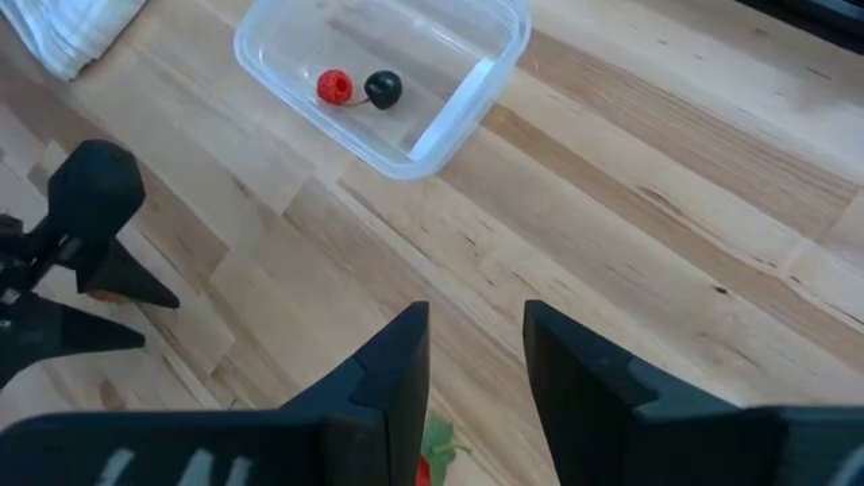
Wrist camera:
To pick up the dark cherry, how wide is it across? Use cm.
About 2.4 centimetres across.

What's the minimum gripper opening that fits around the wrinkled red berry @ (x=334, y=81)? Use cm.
Somewhere near 2.3 centimetres.

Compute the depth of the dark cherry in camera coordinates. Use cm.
It's 28.7 centimetres away.

